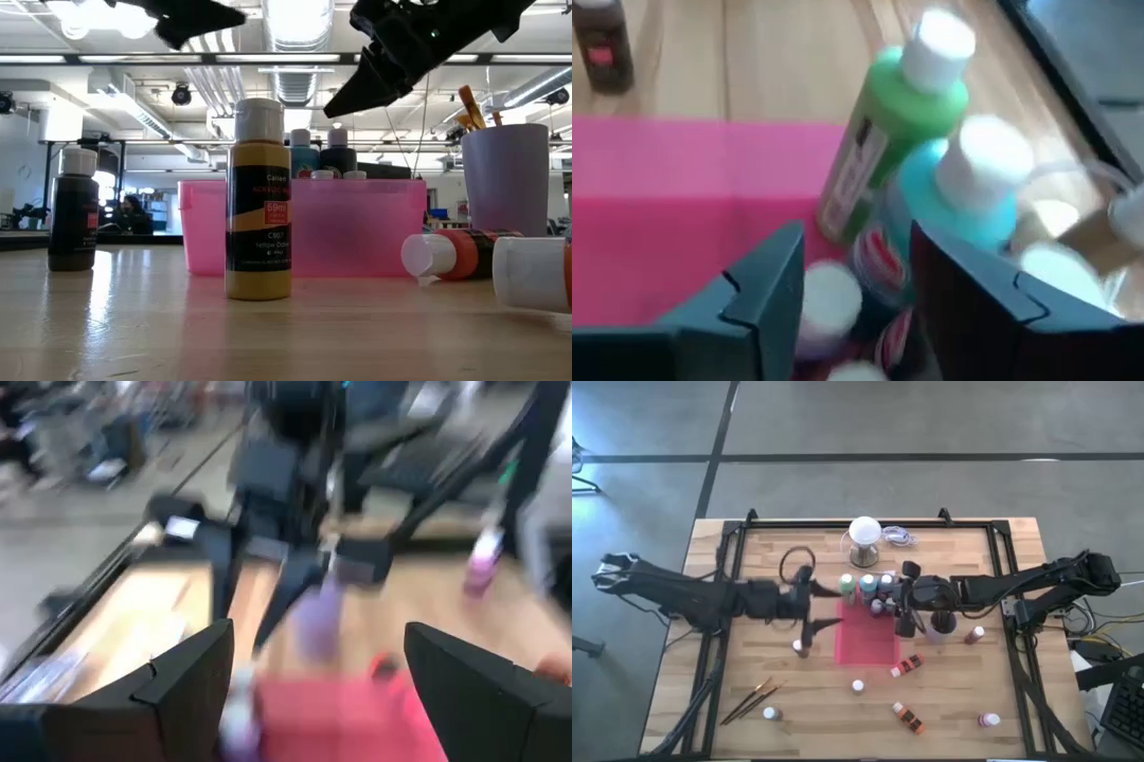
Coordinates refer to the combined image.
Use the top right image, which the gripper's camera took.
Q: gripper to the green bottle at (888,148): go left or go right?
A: right
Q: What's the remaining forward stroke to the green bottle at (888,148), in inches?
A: 3.7
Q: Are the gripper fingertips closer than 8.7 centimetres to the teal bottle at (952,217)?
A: Yep
